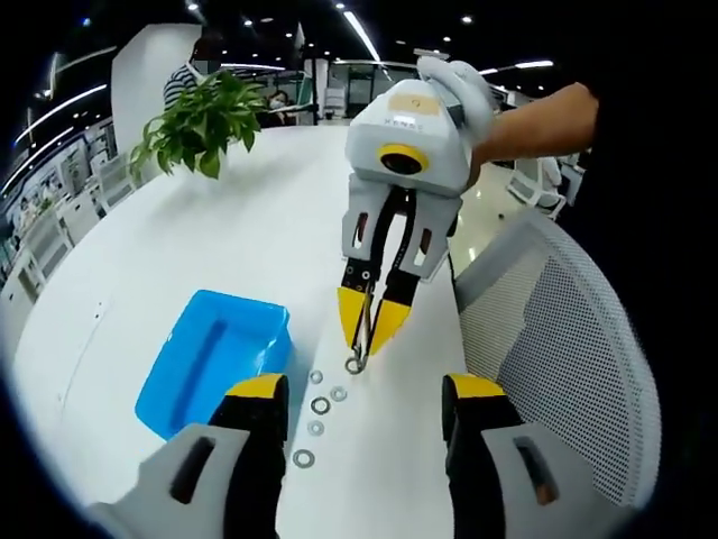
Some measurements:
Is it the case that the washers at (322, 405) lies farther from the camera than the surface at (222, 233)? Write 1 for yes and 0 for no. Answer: 0
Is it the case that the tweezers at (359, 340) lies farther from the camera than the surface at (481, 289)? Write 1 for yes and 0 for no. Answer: 0
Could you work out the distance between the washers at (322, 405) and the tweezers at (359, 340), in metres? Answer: About 0.087 m
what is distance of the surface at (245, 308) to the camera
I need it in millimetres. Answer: About 227 mm
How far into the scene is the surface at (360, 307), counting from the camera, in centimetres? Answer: About 16.9 cm
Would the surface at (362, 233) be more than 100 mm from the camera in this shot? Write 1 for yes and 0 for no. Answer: 1
